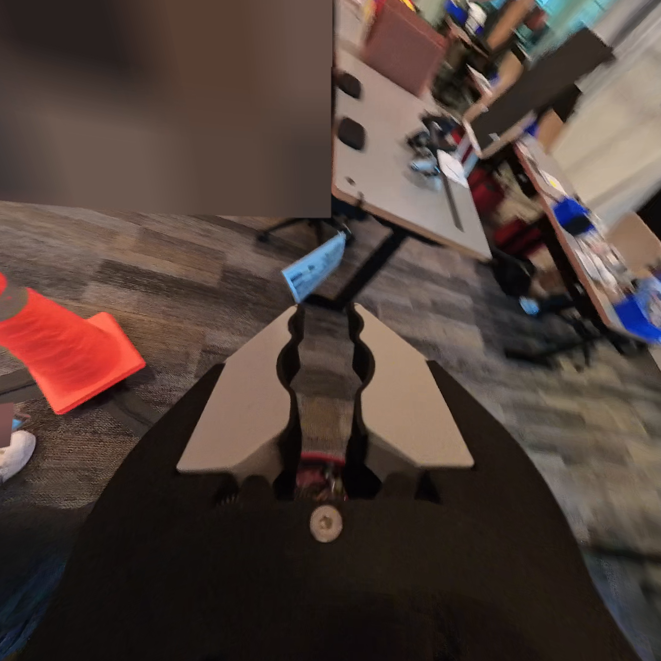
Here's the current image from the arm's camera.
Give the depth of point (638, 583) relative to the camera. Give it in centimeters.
177.6

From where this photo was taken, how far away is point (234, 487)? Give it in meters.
0.064

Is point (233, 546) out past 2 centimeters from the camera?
Yes

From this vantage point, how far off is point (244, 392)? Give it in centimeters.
8.3

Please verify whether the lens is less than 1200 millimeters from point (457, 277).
No

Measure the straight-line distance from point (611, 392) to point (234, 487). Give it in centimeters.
393.3

